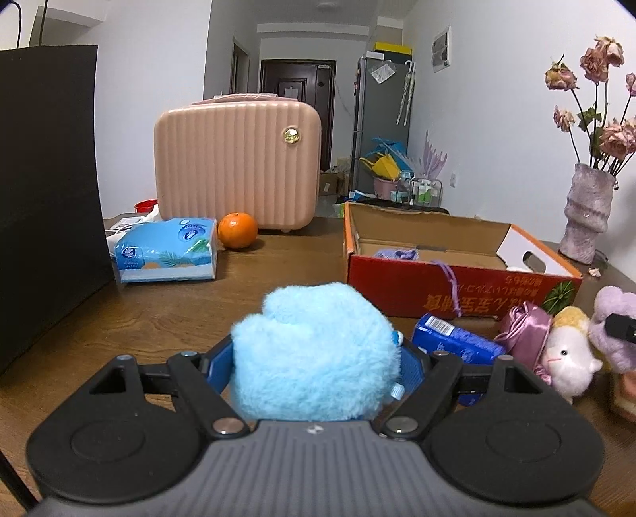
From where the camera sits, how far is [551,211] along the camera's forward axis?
86.1cm

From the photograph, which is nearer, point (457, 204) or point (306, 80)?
point (457, 204)

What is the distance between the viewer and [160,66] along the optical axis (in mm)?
2017

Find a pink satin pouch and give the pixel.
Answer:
(524, 325)

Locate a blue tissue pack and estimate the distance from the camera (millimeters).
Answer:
(453, 338), 202 millimeters

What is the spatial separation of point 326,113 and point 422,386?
4837 millimetres

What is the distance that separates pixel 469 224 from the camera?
0.482 m

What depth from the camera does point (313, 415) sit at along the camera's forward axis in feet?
0.337

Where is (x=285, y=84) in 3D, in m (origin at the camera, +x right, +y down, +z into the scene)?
(-0.489, -2.841, 4.039)

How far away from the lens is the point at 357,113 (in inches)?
107.98

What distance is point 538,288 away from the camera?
11.13 inches

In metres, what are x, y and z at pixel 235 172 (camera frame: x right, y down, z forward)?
(-0.138, -0.159, 0.474)

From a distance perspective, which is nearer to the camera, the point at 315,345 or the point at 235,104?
the point at 315,345

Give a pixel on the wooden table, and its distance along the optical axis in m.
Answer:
(167, 310), 0.300 m

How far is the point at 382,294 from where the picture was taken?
30.2 cm

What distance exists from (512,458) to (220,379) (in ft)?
0.332

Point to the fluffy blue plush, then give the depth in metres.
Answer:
(313,353), 0.114 metres

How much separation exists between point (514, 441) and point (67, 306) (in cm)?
40.9

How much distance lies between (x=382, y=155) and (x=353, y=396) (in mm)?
2775

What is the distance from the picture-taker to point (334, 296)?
14.5 cm

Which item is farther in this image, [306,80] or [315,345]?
[306,80]
